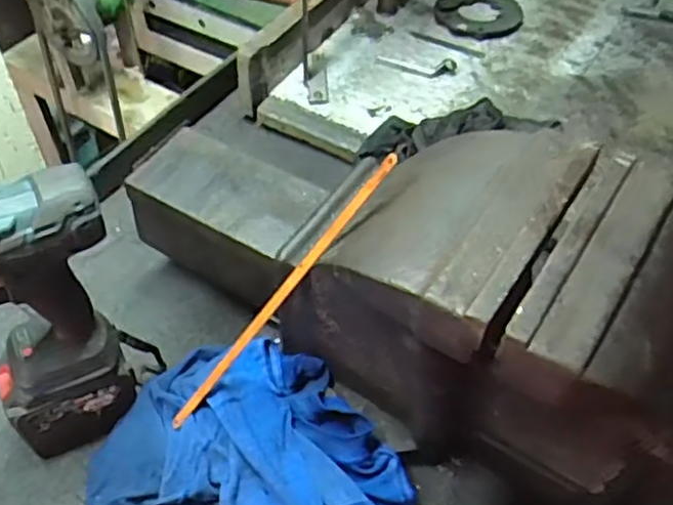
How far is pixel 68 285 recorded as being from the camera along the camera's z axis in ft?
1.780

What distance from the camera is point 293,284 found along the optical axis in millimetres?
567

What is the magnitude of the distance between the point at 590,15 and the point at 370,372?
2.560ft

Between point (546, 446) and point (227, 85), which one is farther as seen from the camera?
point (227, 85)

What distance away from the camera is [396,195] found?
559 mm

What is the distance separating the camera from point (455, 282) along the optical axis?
0.461m

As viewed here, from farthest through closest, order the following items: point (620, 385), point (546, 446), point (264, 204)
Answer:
point (264, 204)
point (546, 446)
point (620, 385)

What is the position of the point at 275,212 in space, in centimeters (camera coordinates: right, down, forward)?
(-6.0, -3.8, 65.7)

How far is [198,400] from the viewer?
1.986ft

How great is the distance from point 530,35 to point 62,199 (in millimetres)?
826

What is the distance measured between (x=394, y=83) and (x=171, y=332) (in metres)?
0.491

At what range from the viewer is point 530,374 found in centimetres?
44.1

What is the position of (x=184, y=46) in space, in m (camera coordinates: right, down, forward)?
(-0.323, -0.434, 1.456)

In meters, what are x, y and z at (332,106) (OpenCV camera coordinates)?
(-0.008, -0.201, 0.967)

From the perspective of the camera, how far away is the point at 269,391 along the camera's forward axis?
0.636 metres

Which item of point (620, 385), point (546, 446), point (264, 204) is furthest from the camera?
point (264, 204)

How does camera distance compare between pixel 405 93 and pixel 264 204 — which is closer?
pixel 264 204

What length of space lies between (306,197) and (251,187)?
5.9cm

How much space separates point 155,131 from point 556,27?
624mm

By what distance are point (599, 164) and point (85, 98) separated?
888 millimetres

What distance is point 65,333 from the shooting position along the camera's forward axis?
0.565 metres

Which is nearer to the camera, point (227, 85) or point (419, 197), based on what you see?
point (419, 197)

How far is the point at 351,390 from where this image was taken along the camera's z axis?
655mm
